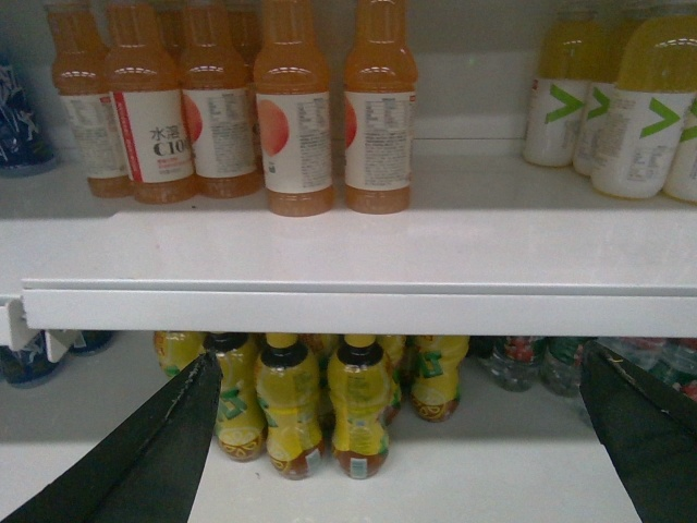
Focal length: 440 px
Quick one: depth of the surface at <660, 84>? (in m) 0.383
So how far away from us is the surface at <301, 423> in this picture? (in m) 0.459
Verify: the surface at <619, 312> has smaller depth from the camera than the surface at <51, 143>. Yes
The surface at <350, 300> or the surface at <443, 343>: which one is farther away from the camera? surface at <443, 343>
Tell me how far it is between the surface at <51, 143> and the surface at <660, 84>. (in m) 0.698
What is the depth value of the surface at <504, 250>? (in m) 0.345
